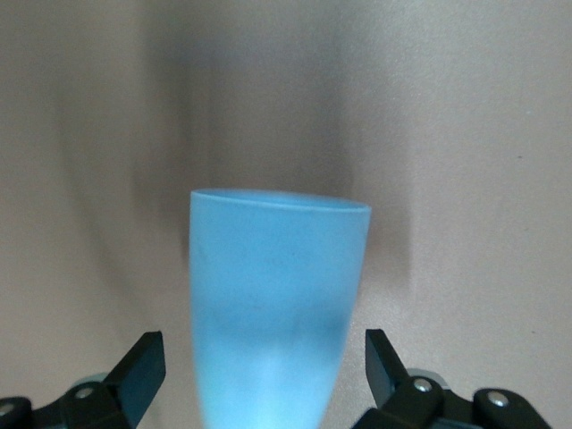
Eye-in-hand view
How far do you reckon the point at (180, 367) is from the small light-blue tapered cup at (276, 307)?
Around 11.4 cm
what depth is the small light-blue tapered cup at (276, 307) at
Around 12.8 cm
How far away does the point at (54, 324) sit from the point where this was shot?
Around 21.5 cm
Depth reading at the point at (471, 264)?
Around 17.9 cm
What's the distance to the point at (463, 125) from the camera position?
Around 17.3 cm
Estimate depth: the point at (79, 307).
Around 21.2 cm
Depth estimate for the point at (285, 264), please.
Around 12.6 cm
